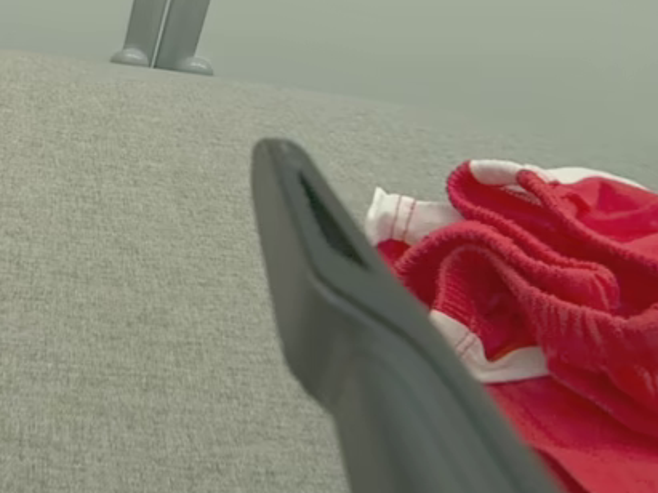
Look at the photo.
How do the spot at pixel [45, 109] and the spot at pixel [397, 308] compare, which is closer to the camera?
spot at pixel [397, 308]

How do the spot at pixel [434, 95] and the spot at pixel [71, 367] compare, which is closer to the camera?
spot at pixel [71, 367]

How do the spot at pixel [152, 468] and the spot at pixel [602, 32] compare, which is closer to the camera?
spot at pixel [152, 468]

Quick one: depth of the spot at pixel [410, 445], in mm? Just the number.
75

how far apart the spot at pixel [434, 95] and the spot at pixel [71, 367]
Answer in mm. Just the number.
692

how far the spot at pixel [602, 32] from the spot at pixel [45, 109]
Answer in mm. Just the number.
685

